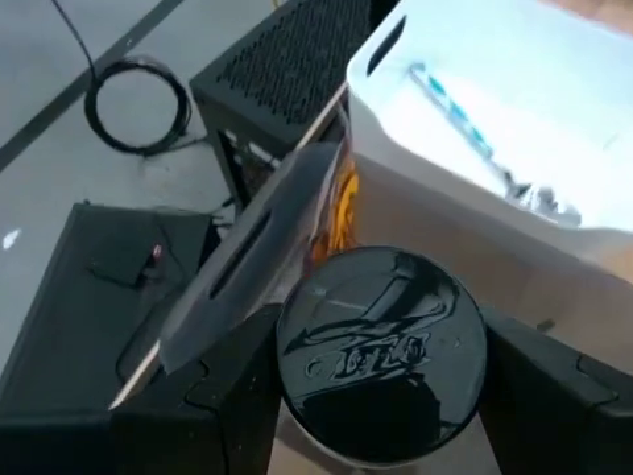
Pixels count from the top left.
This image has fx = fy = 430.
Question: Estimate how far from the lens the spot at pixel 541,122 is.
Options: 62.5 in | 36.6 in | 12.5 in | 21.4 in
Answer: 12.5 in

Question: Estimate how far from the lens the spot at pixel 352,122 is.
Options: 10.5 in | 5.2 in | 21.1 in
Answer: 10.5 in

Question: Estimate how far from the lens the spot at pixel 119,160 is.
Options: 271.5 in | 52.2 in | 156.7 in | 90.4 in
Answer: 52.2 in

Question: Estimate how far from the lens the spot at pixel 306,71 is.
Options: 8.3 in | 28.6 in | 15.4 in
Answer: 28.6 in

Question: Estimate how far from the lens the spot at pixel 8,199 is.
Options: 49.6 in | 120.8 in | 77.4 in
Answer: 49.6 in

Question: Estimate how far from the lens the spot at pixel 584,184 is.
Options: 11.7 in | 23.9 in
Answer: 11.7 in

